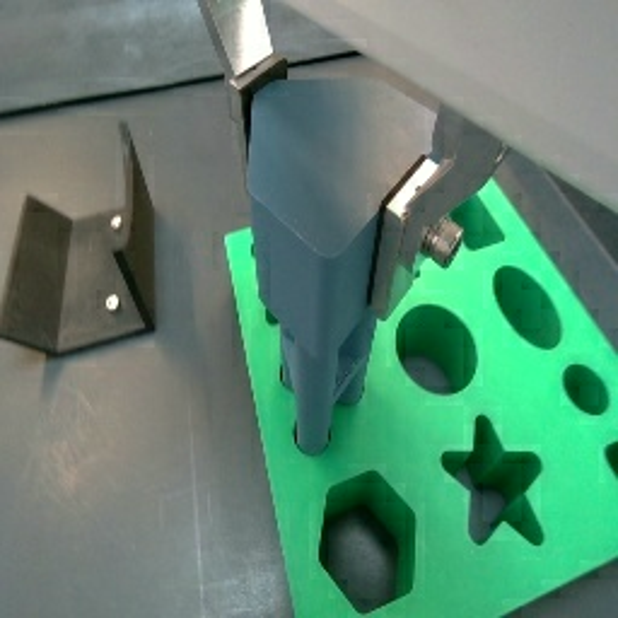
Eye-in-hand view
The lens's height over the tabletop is 26 cm.
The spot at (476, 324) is 5 cm above the tabletop.
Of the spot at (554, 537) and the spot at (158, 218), the spot at (158, 218) is lower.
